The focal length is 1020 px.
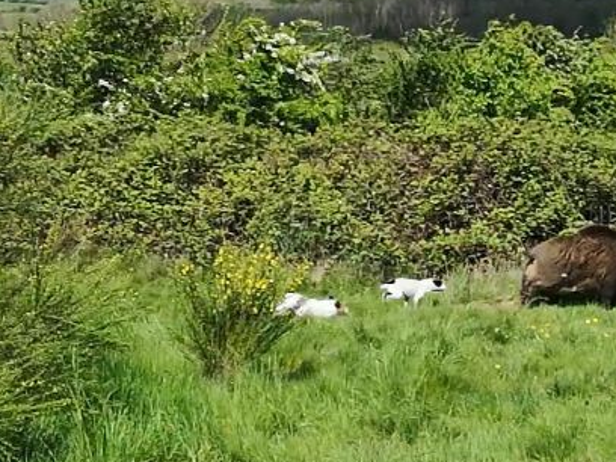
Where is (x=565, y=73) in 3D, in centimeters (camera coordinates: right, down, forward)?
(390, -239, 1510)

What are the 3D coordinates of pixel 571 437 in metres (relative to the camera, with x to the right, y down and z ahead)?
(1.22, 0.95, 4.59)

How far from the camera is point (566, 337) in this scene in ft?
22.0

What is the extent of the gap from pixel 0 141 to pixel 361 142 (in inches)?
235

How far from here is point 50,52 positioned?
15.6 metres

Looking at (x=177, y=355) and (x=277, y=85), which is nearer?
(x=177, y=355)

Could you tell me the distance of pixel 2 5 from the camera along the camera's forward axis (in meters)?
51.4

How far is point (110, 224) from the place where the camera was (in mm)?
9756

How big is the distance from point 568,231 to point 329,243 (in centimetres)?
227

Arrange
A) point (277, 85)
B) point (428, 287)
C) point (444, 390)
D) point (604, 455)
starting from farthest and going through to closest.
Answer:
point (277, 85) > point (428, 287) > point (444, 390) > point (604, 455)

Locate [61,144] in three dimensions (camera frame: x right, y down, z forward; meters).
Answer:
(-2.64, -0.93, 11.23)

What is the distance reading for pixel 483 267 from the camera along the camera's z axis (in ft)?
31.1

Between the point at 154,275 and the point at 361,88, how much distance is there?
20.2ft

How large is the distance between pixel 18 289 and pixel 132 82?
9941 millimetres

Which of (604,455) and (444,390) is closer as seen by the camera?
(604,455)

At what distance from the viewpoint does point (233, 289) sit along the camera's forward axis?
558cm

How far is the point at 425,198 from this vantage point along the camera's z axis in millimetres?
9829

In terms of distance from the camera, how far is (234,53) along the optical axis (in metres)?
13.8

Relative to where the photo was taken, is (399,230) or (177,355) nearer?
(177,355)

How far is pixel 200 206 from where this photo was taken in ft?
31.5

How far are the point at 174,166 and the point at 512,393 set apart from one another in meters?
5.67

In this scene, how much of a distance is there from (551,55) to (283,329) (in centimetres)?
1064

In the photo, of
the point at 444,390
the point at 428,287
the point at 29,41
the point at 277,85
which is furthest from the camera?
the point at 29,41
